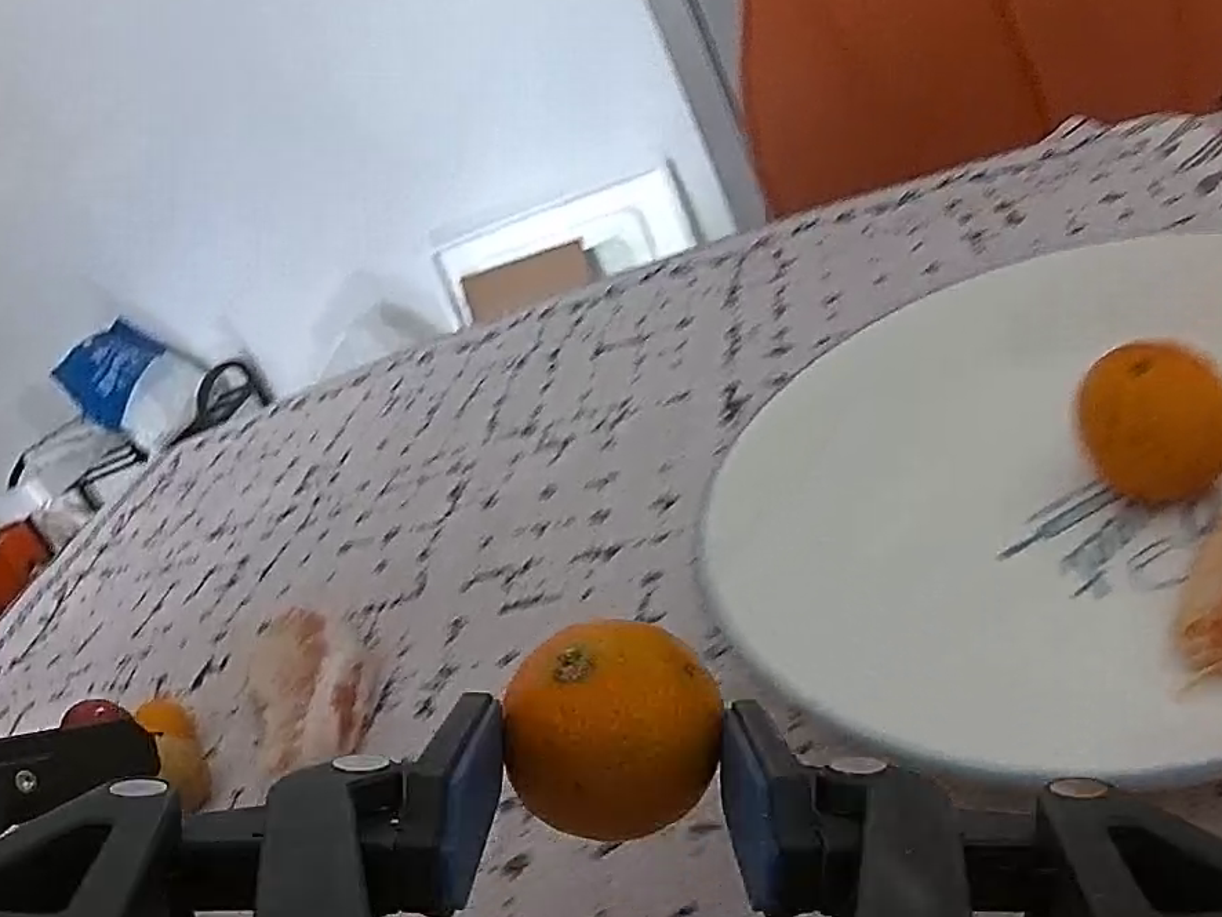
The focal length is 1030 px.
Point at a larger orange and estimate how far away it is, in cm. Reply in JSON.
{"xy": [607, 710], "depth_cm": 13.1}
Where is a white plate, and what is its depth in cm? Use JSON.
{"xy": [922, 561], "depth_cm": 25.7}
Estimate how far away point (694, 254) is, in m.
0.560
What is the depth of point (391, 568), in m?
0.374
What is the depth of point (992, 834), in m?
0.089
